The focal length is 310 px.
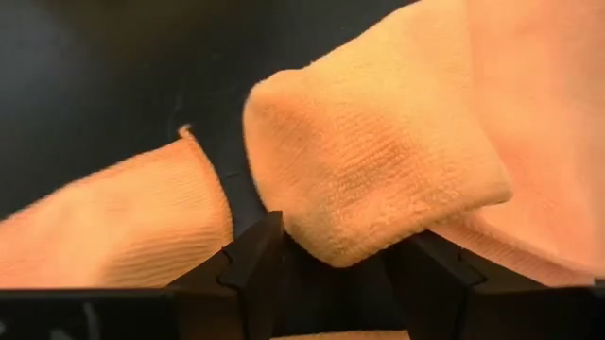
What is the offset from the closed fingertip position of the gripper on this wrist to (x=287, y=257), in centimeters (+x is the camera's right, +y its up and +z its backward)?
(-1.7, -1.7, -2.2)

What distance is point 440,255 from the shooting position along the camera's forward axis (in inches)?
2.79

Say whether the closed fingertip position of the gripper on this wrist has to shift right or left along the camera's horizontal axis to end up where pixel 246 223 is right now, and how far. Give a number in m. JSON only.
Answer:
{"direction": "left", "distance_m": 0.036}

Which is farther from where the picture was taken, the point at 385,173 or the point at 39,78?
the point at 39,78

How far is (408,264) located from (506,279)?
0.025 m

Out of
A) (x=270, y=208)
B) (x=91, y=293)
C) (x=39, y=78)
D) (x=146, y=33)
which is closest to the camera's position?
(x=91, y=293)

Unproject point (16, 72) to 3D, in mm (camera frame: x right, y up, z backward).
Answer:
(-145, 51, -153)

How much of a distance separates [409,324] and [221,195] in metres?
0.089

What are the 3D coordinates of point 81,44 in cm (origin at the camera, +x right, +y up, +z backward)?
(-12.2, 7.0, -16.6)

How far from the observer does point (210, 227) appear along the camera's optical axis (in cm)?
12.4

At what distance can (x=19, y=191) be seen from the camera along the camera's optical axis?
0.423 feet

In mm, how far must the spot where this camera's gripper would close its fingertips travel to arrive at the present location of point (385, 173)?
32

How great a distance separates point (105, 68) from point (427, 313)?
0.608ft

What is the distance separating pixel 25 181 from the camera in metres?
0.131

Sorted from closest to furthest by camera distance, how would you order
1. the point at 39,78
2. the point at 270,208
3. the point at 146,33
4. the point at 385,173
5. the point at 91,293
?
the point at 91,293, the point at 385,173, the point at 270,208, the point at 39,78, the point at 146,33

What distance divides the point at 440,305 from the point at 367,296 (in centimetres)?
6.6

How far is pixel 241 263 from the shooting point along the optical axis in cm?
6.8

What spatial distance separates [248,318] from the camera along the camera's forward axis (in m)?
0.064

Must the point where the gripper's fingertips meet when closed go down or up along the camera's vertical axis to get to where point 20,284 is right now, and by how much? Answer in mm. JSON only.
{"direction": "down", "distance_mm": 21}

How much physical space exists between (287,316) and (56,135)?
134 mm

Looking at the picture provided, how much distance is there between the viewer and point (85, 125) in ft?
0.480

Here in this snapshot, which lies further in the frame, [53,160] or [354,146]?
[53,160]

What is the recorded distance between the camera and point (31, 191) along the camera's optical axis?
130mm

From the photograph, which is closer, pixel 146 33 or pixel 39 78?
pixel 39 78

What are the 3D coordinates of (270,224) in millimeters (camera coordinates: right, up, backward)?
(-10, -15, -92)

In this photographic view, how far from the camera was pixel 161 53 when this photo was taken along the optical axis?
0.171 meters

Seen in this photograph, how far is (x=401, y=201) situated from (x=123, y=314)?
69 millimetres
